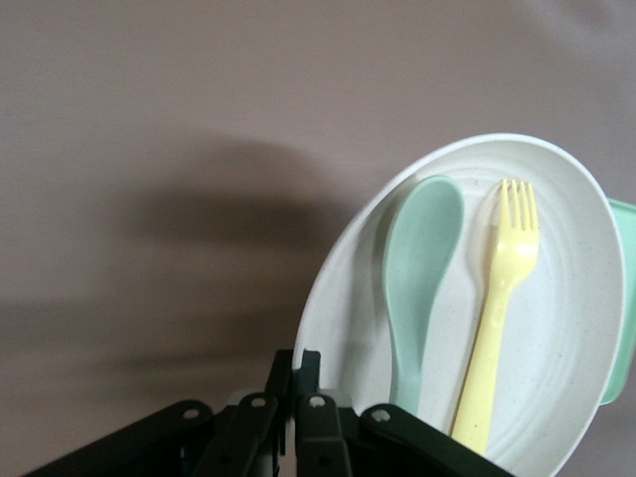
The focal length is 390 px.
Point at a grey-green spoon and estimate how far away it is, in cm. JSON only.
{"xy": [424, 231], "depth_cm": 16.0}
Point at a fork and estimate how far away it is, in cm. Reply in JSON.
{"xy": [513, 262], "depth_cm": 18.6}
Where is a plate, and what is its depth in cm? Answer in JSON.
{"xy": [563, 323], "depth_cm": 21.7}
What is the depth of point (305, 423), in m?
0.105
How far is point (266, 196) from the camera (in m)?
0.254
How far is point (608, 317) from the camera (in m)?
0.208
